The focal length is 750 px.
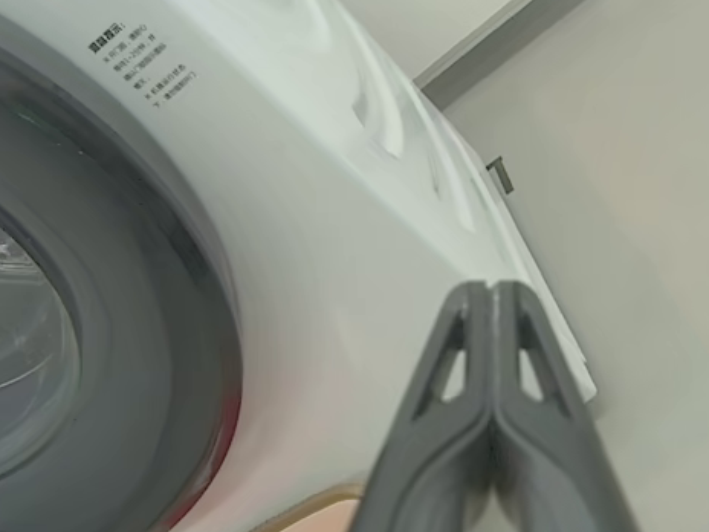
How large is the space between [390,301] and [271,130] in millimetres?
145

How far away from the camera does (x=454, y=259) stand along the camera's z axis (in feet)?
1.654

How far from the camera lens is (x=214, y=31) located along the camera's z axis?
1.355ft

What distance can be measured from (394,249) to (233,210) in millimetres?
105

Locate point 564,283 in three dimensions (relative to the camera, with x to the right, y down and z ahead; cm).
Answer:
(21.7, 1.8, 75.1)

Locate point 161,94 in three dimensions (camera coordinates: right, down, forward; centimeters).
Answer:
(-10.2, -9.2, 42.3)

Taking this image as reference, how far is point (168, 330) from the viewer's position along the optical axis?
0.454m

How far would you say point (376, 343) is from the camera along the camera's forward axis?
0.534 meters

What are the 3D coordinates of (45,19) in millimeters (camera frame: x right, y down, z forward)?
(-153, -123, 400)

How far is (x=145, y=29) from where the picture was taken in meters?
0.406

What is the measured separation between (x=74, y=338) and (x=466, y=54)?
82.2cm

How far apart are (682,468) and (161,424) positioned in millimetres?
377

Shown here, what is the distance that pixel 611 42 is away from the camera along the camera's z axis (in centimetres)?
95.3

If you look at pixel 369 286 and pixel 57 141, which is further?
pixel 369 286

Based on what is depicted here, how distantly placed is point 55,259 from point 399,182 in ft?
0.696

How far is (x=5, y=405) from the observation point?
0.556 m

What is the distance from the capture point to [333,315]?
1.691 ft

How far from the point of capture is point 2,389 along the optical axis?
1.806 ft

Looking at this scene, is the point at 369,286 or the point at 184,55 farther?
the point at 369,286

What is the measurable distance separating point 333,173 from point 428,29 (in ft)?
2.155
